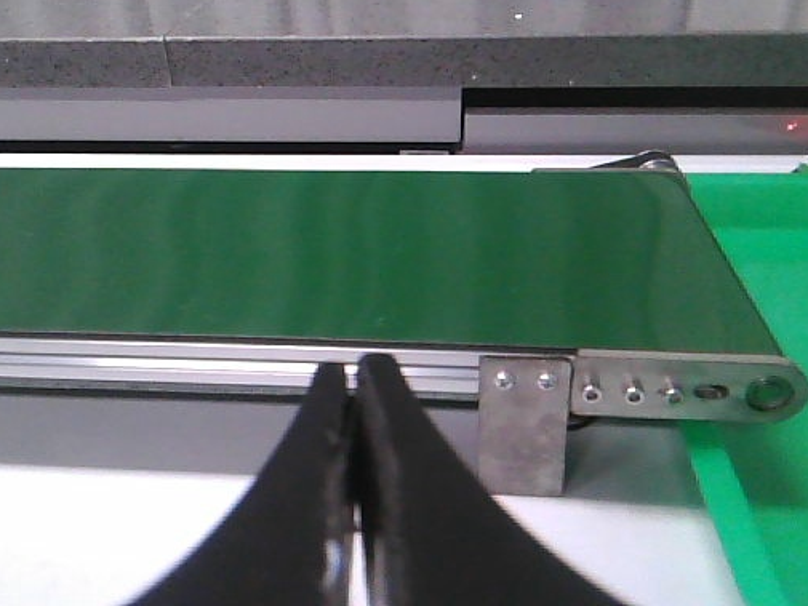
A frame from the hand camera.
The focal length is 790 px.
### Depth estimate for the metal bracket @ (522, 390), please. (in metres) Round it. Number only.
0.30

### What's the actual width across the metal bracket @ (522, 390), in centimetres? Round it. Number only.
3

